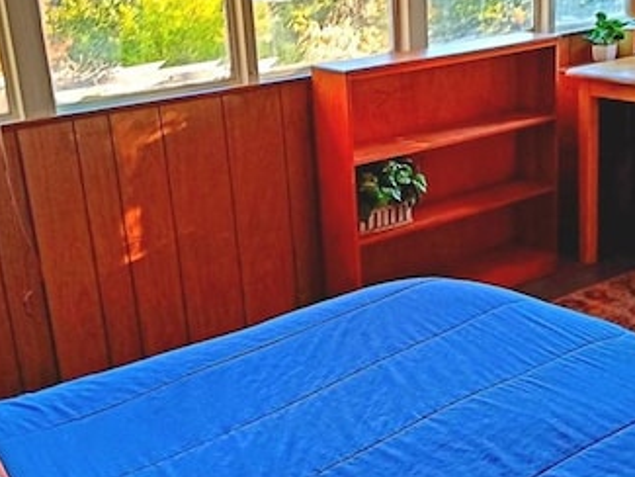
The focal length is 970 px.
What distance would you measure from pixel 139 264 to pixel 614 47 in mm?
2216

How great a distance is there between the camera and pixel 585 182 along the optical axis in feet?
12.8

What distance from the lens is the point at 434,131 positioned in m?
3.60

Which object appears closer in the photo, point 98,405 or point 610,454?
point 610,454

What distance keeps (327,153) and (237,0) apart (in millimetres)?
578

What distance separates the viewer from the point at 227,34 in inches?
124

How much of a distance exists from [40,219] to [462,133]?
5.05ft

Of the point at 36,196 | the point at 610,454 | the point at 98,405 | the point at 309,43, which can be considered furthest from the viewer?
the point at 309,43

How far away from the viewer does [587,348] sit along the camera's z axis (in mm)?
1839

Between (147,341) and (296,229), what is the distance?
0.64 meters

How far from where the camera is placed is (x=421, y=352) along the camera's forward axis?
6.15 feet

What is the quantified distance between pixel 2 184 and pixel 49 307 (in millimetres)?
396

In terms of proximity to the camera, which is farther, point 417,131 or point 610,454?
point 417,131

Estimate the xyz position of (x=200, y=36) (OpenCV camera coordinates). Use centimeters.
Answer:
(-37, -64, 311)

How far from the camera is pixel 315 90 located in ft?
10.7

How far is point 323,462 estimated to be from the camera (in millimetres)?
1558

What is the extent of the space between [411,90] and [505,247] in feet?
2.85

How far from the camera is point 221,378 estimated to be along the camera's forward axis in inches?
73.5

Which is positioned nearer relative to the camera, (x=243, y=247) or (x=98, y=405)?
(x=98, y=405)

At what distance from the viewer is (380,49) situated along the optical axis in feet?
11.7

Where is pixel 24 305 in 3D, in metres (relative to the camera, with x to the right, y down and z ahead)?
(-0.85, 0.20, 2.88)

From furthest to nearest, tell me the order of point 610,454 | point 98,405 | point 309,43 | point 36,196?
point 309,43 > point 36,196 > point 98,405 > point 610,454

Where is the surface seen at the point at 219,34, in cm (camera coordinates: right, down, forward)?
(-31, -66, 315)
